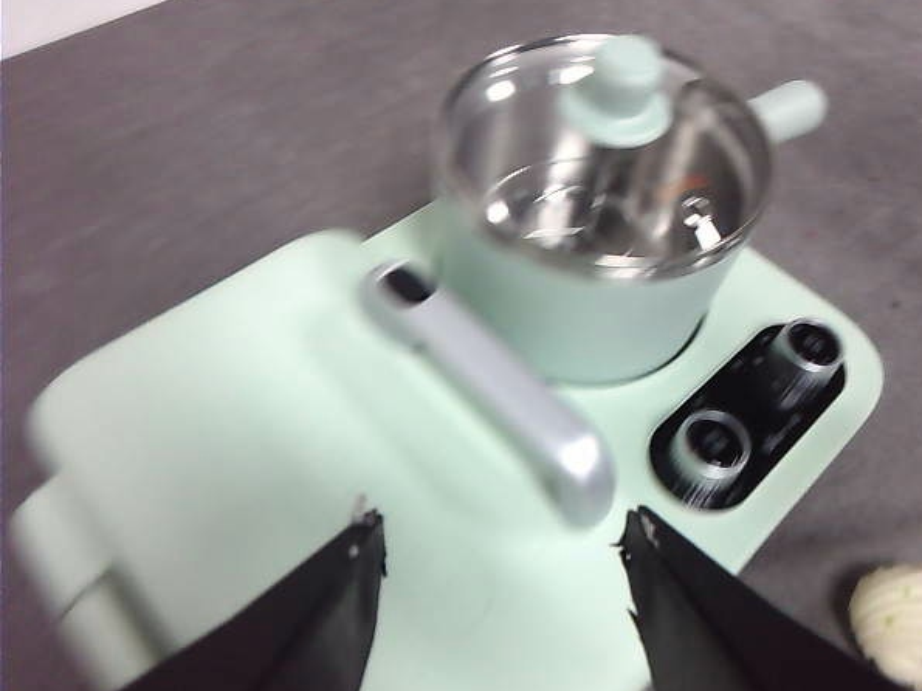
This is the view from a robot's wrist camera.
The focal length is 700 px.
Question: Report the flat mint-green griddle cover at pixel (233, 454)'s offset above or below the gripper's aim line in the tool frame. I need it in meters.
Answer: down by 0.065

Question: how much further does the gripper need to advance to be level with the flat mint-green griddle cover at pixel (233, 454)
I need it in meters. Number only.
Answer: 0.151

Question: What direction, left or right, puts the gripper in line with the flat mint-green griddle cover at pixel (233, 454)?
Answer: left

